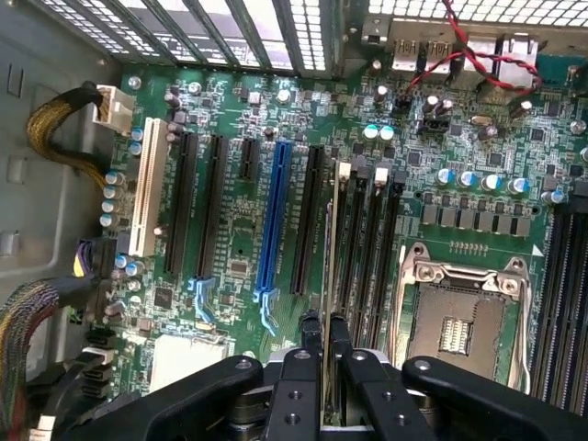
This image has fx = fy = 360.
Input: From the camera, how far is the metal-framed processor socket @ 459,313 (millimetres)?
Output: 209 millimetres
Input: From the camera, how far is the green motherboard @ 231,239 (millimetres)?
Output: 229 millimetres
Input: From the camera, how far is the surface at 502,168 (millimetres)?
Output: 208 millimetres
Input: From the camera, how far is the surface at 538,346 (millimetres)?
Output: 202 millimetres
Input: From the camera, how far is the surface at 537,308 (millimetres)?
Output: 206 millimetres
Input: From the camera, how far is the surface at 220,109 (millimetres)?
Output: 229 millimetres
